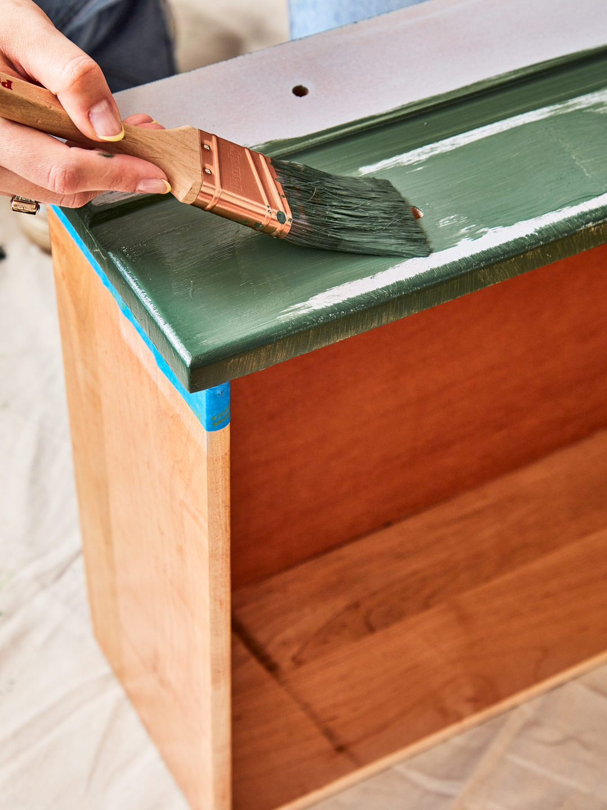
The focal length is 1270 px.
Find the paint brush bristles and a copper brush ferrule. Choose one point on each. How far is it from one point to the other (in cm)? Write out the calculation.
Paint brush bristles: pixel (349, 213), depth ~ 55.6 cm
Copper brush ferrule: pixel (242, 186), depth ~ 52.0 cm
Offset in the image plane ~ 4.6 cm
Depth offset = 55.6 - 52.0 = 3.6 cm
Total distance = sqrt(offset in the image plane**2 + depth offset**2) = sqrt(4.6**2 + 3.6**2) = 5.8 cm
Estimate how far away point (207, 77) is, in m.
0.649
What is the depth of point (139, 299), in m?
0.523
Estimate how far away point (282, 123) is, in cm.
62.8
